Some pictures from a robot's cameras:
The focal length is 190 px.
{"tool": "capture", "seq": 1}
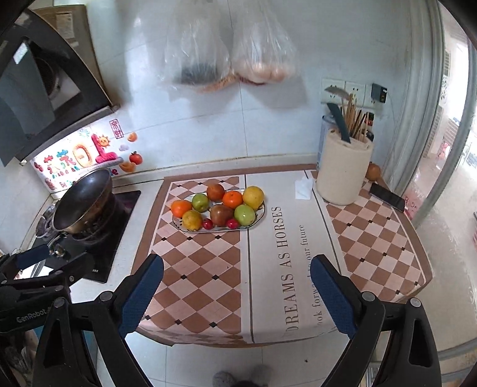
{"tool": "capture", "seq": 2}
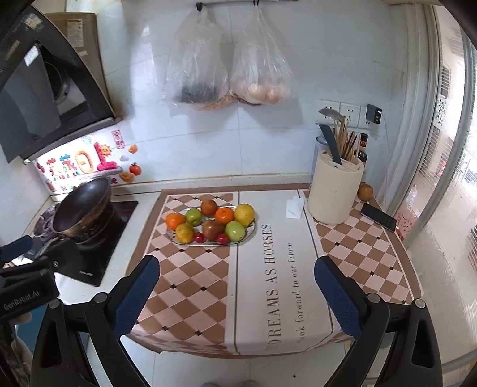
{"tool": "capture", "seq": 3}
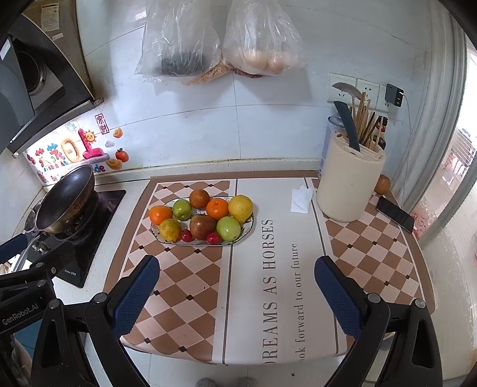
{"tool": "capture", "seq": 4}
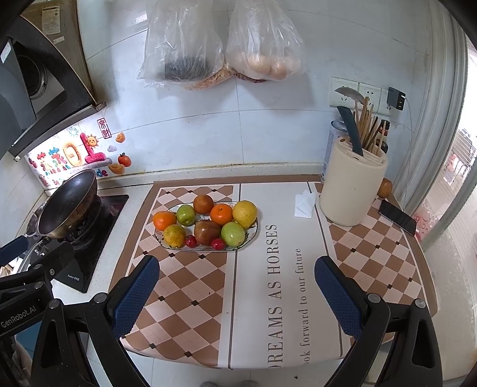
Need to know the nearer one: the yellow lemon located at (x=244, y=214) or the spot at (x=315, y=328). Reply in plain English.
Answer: The spot at (x=315, y=328) is in front.
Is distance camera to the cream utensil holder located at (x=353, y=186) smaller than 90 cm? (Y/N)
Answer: Y
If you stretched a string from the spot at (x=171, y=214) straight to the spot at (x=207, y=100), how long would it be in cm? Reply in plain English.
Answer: About 32.6 cm.
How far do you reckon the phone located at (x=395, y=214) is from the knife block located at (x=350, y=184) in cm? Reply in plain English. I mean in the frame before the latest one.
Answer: 25.6 cm or so.
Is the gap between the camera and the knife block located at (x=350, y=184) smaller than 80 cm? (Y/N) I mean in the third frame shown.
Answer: Y
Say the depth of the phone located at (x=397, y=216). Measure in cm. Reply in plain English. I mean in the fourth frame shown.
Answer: Its depth is about 44.9 cm.
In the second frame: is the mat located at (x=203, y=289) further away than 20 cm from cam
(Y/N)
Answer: Y
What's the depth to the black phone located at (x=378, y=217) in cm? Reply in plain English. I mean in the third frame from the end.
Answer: The depth is 55.4 cm.
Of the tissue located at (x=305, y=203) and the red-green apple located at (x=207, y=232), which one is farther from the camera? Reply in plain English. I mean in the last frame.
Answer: The tissue is farther.
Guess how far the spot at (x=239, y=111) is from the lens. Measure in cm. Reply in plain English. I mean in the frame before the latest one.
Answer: Roughly 51.4 cm from the viewpoint.
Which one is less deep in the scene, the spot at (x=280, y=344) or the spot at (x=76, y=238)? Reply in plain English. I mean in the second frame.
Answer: The spot at (x=280, y=344).
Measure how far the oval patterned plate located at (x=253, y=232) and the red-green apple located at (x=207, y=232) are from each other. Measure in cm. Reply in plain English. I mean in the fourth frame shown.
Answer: Approximately 11.1 cm.
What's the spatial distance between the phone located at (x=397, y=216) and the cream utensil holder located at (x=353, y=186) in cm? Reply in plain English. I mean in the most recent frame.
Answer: About 26.6 cm apart.
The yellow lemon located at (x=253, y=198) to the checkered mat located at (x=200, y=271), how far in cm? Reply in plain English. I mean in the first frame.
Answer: It comes to 24.0 cm.
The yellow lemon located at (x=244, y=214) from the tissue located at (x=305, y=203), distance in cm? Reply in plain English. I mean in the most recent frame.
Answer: Roughly 18.3 cm in a straight line.
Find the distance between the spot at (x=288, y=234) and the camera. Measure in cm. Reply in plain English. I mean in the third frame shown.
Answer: That's 45.8 cm.
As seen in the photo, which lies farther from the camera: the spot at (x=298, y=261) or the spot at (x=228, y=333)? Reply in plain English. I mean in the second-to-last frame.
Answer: The spot at (x=298, y=261) is more distant.
